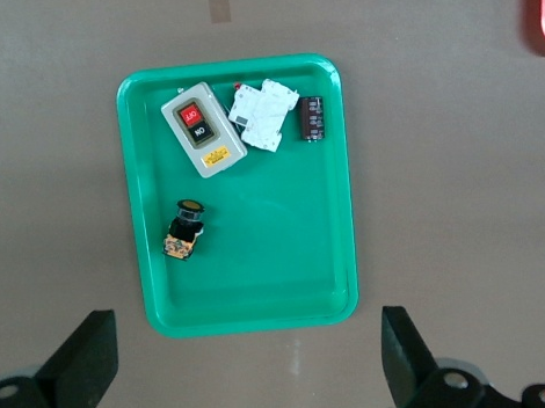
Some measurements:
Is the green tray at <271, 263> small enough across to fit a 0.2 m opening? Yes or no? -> no
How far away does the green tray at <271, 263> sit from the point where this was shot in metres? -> From the viewpoint of this photo, the green tray at <271, 263> is 0.572 m away.
